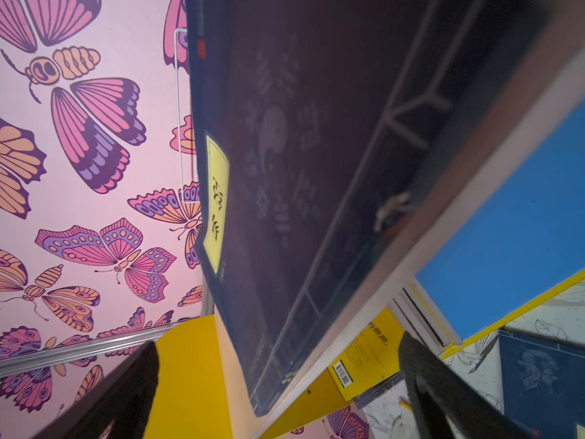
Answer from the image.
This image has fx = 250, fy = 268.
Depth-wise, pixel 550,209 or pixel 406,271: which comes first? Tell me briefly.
Pixel 406,271 is closer to the camera.
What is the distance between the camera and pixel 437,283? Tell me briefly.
It's about 34.6cm away.
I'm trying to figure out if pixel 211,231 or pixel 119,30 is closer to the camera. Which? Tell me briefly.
Pixel 211,231 is closer to the camera.
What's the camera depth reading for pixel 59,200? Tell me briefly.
Somewhere near 40.8cm.
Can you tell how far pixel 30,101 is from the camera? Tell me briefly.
30.9cm, roughly.
